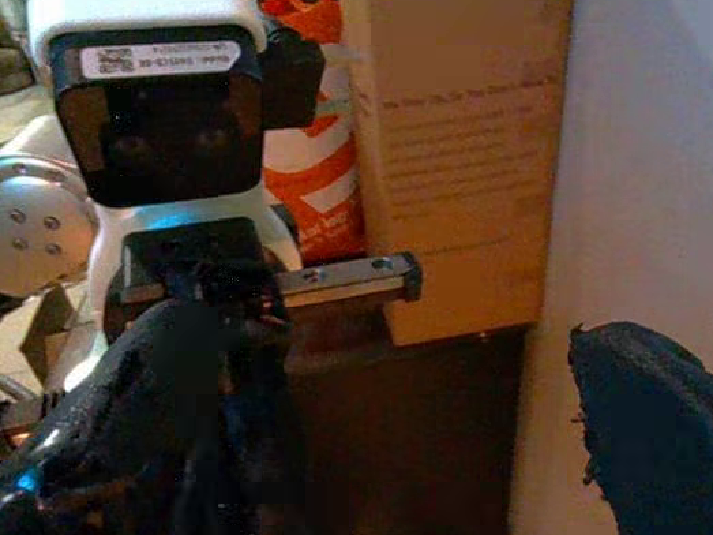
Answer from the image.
The point at (341, 8) has a depth from the camera of 56.1cm.
Checking the point at (285, 262) against the point at (616, 259), the one with less depth is the point at (285, 262).
The distance from the point at (616, 259) to the point at (184, 199) is 40.1cm.
The vector from the point at (575, 126) to the point at (285, 262) has a length of 38.8cm.
In this photo, of the point at (575, 126) and the point at (131, 111), the more distant one is the point at (575, 126).
